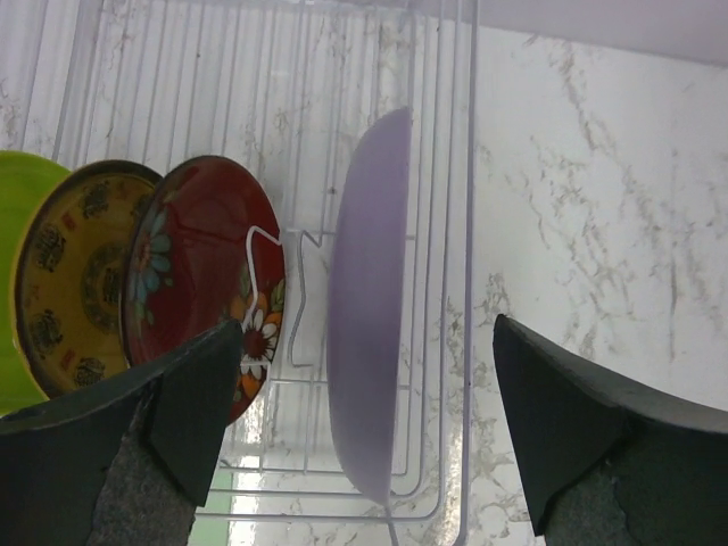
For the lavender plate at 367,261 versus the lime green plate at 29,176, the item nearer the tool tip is the lavender plate.
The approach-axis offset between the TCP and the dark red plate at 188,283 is 7.1 cm.
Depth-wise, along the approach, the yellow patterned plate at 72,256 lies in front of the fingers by 7.6 cm.
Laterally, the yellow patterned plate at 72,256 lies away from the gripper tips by 15.6 cm to the left.
